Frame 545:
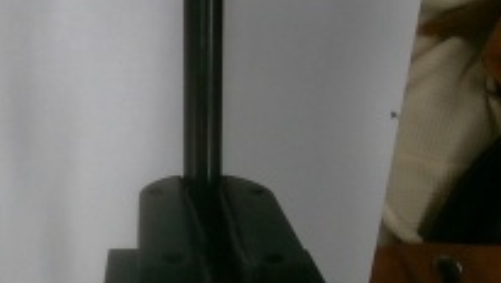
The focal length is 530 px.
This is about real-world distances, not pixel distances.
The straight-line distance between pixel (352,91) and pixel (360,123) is 1.0 centimeters.
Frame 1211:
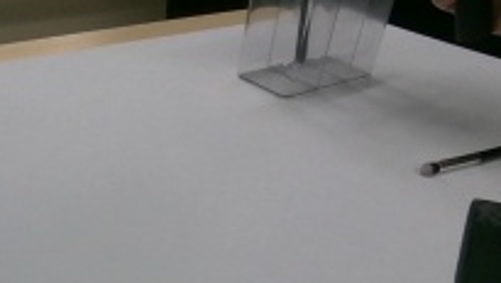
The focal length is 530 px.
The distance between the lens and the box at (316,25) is 43.9 centimeters.
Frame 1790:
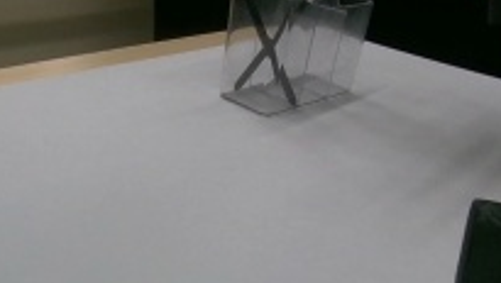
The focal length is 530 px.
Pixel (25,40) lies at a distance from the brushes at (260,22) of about 134.6 centimeters.
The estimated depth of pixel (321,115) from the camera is 47.9 centimeters.
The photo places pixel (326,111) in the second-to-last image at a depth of 44.7 centimeters.
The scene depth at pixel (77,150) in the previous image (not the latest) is 32.5 centimeters.
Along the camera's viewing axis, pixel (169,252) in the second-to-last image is 25.5 centimeters out.
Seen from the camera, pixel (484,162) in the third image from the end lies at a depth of 25.0 centimeters.
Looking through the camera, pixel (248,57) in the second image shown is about 46.8 centimeters away.
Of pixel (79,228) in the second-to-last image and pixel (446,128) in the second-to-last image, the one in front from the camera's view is pixel (79,228) in the second-to-last image.
